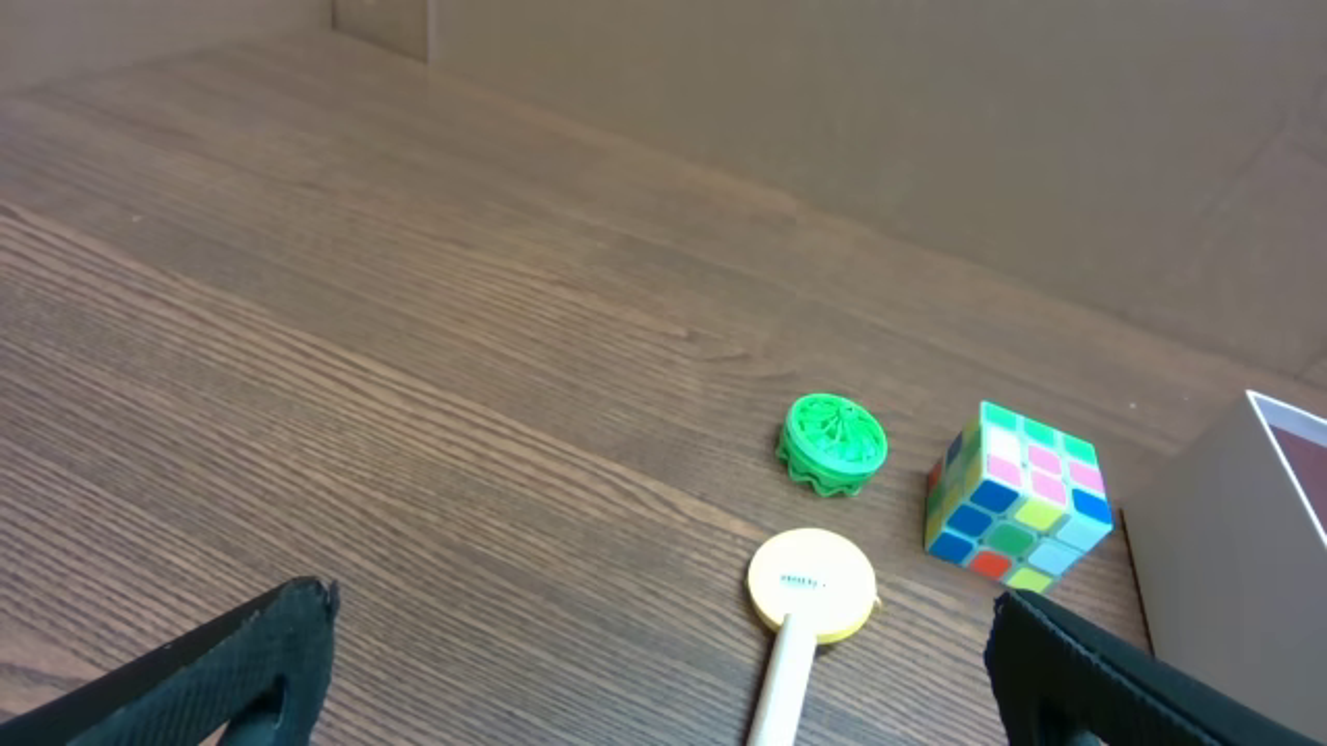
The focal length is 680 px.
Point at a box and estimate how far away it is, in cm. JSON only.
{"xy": [1224, 521], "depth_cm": 29.2}
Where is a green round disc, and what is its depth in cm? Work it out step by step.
Pixel: (832, 444)
Edges: (787, 423), (878, 468)
Span in the image = √((878 − 787)² + (468 − 423)²) = 102 px
Physical span ≈ 4.8 cm
Depth = focal length × physical span / span in the image = 680 × 4.8 / 102 = 32.0 cm
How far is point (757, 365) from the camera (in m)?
0.40
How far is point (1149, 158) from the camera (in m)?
0.50
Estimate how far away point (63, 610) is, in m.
0.22
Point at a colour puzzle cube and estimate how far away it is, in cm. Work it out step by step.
Pixel: (1021, 519)
Edges: (935, 467), (1103, 537)
Span in the image = √((1103 − 935)² + (537 − 467)²) = 182 px
Physical span ≈ 7.9 cm
Depth = focal length × physical span / span in the image = 680 × 7.9 / 182 = 29.5 cm
